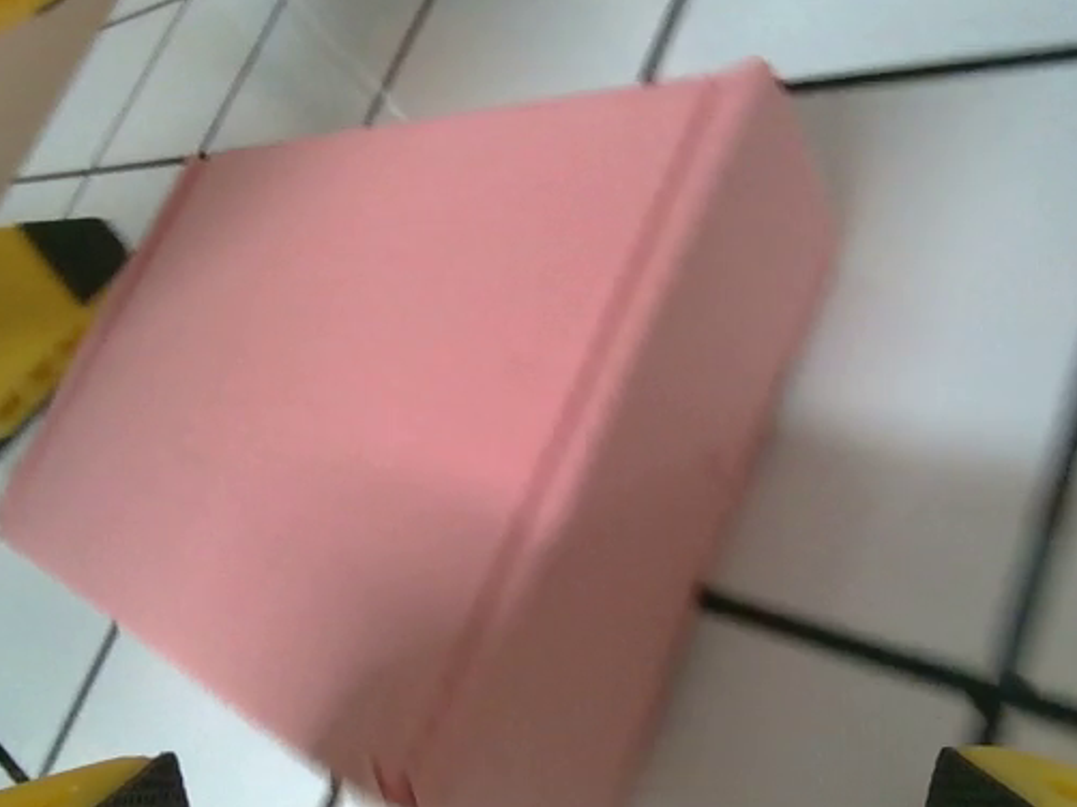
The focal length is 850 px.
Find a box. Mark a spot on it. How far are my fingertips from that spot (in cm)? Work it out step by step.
Where the fingertips would meet: at (554, 798), depth: about 9.3 cm
Box: at (430, 413), depth: about 11.8 cm
Ahead = object depth - fingertip depth = 11.8 - 9.3 = 2.5 cm
Right of the fingertips: about -1.7 cm
Down from the fingertips: about -4.4 cm
Distance = sqrt(ahead^2 + right^2 + down^2) = sqrt(2.5^2 + (-1.7)^2 + (-4.4)^2) = 5.3 cm
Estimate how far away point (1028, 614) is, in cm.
10.6
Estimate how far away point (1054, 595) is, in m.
0.10
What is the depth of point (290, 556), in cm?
12.3
